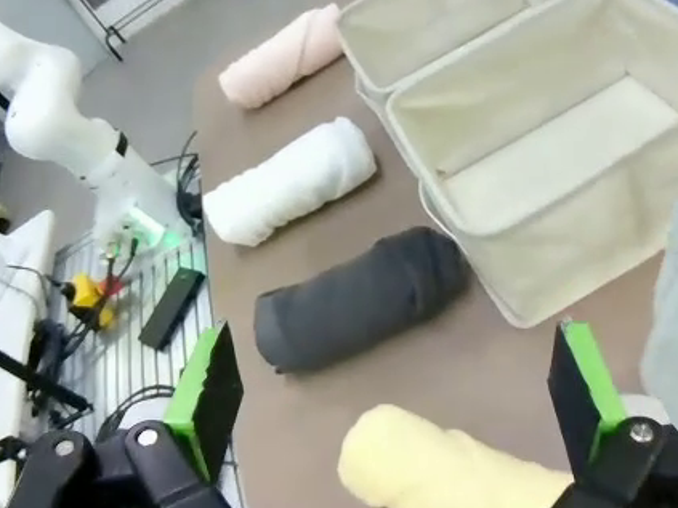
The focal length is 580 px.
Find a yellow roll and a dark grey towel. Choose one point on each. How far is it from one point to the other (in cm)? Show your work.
Yellow roll: at (415, 470), depth ≈ 37.8 cm
Dark grey towel: at (314, 322), depth ≈ 51.7 cm
Offset across the image ≈ 11.4 cm
Depth offset = 51.7 - 37.8 = 13.9 cm
Straight-line distance = √(offset across the image² + depth offset²) = √(11.4² + 13.9²) = 18.0 cm
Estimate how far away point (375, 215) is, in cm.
66.8
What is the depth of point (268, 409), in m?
0.553
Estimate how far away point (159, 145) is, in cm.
296.1
